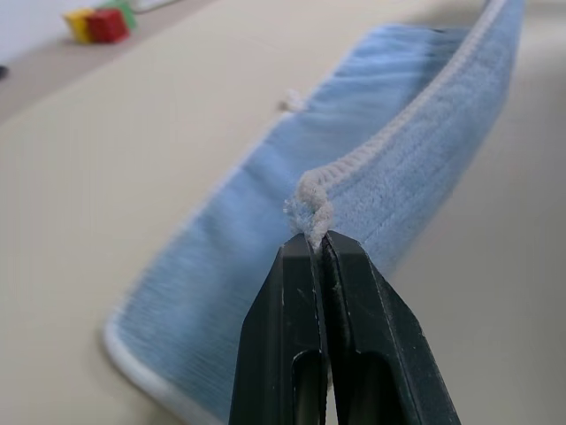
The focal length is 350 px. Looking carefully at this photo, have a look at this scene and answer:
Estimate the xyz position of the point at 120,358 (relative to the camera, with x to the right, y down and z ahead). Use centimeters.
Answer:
(-7.7, 6.9, 16.5)

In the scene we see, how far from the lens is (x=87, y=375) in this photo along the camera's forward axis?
0.16m

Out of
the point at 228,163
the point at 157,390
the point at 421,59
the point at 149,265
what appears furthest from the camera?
the point at 421,59

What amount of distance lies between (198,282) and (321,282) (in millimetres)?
124

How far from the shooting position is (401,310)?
6.6cm

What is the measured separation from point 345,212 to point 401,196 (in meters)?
0.04

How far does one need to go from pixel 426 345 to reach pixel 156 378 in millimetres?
136

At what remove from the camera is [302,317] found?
0.205 ft

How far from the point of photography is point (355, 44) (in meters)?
0.39

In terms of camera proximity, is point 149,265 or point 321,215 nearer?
point 321,215

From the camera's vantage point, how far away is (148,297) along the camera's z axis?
0.19m

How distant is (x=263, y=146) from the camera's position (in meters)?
0.27

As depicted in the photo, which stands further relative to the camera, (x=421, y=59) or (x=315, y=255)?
(x=421, y=59)

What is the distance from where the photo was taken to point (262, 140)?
279 mm

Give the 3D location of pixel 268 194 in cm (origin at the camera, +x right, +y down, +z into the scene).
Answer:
(-0.9, -1.3, 22.9)

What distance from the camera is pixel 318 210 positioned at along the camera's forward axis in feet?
0.32

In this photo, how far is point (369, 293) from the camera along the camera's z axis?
0.07m

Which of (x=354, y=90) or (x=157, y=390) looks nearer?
(x=157, y=390)

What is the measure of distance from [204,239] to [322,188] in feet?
0.41

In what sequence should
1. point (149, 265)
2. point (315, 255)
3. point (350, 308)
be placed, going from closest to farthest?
point (350, 308), point (315, 255), point (149, 265)

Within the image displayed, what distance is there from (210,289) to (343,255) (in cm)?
12.4

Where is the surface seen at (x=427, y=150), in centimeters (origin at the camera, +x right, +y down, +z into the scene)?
(6.4, -2.8, 15.1)

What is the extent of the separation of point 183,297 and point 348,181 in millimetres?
116
